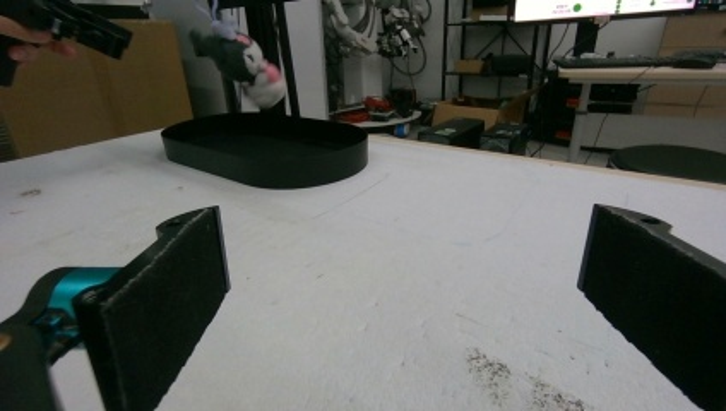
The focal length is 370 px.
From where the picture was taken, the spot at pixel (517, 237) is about 25.5 cm away.
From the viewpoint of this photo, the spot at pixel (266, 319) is 19.2 cm away.
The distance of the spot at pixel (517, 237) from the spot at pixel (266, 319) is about 17.3 cm.
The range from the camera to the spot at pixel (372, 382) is 15.4 cm.
